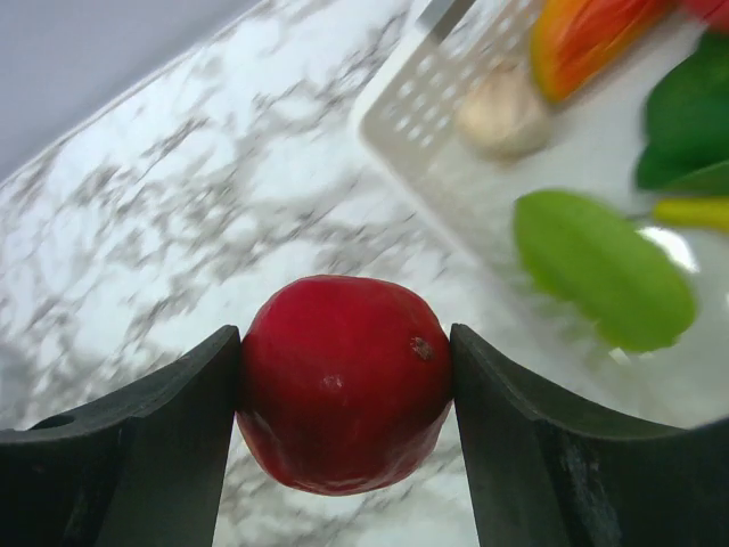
- Need the farther of point 146,445 and the white basket at 422,125 from the camera.
- The white basket at 422,125
- What's the camera depth reading for the red fruit at 342,422 (cm)?
- 12 cm
- how far away is point 338,174 from the camera in this shot
(Unit: cm)
- 34 cm
- From this vantage point, how far off is point 296,505 (cm)?
- 34 cm
